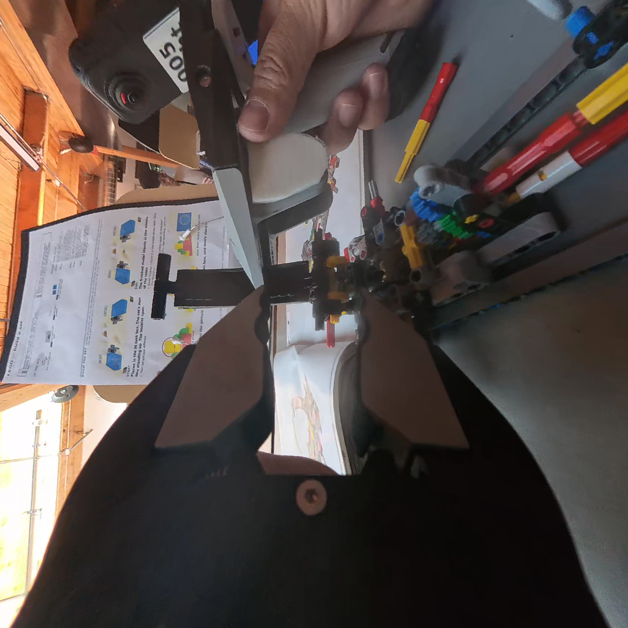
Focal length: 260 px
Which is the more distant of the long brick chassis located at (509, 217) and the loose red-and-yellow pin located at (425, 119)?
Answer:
the loose red-and-yellow pin
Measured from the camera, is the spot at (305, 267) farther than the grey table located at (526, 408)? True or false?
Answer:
true
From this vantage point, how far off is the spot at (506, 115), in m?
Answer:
approx. 0.103 m
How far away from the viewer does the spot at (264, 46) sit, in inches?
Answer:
approx. 4.7 in
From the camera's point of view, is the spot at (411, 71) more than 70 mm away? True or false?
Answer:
true
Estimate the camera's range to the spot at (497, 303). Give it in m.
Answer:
approx. 0.104 m
